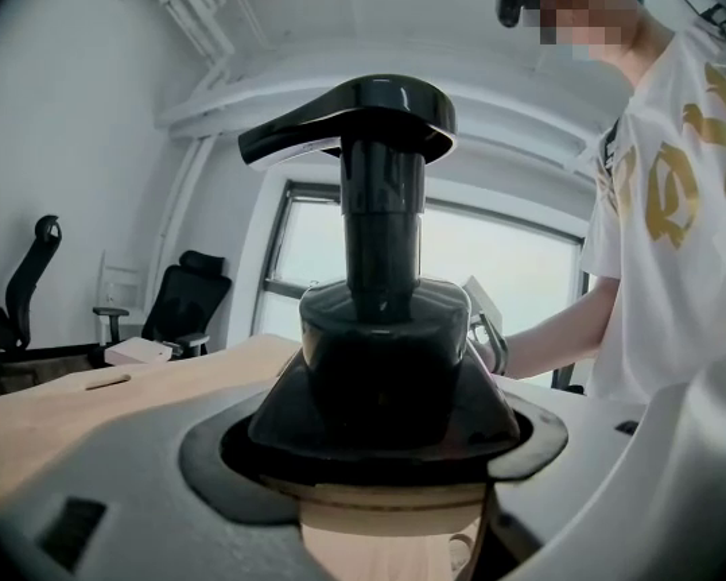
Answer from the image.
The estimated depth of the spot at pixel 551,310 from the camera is 1.24 meters.
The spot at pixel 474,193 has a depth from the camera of 1.12 meters.
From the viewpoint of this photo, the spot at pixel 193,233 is 1.38 meters away.
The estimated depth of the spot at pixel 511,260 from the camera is 1.30 meters.
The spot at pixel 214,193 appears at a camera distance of 1.35 meters.
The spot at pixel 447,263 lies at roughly 1.39 meters from the camera.
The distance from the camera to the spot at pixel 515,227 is 1.28 meters.
